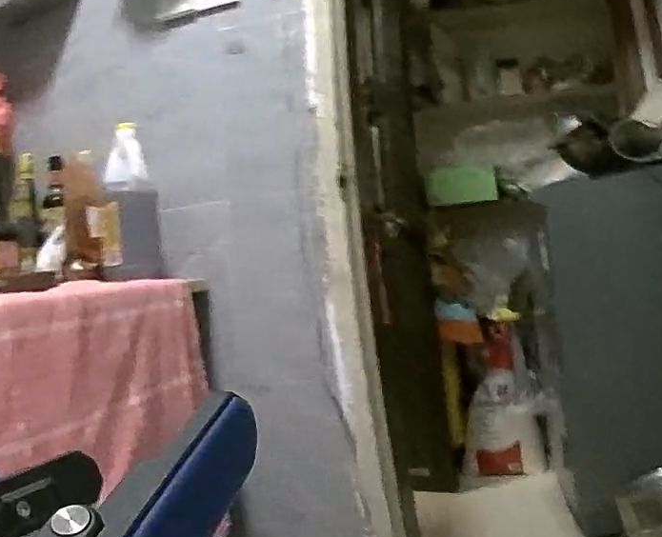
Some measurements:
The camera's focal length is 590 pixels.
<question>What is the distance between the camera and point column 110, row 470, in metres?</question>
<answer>About 0.644 metres.</answer>
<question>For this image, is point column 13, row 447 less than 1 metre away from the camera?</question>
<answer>Yes.</answer>
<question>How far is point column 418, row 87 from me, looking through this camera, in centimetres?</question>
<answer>About 212.0 centimetres.</answer>
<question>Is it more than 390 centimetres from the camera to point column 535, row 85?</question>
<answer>No.</answer>
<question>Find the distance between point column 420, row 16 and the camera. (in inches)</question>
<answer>About 83.0 inches.</answer>
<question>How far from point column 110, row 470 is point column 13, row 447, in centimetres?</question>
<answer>About 15.5 centimetres.</answer>
